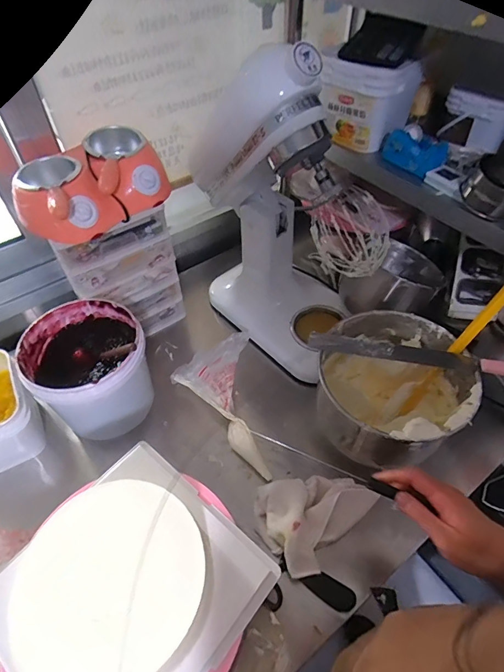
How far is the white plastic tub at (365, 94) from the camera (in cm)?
77.1
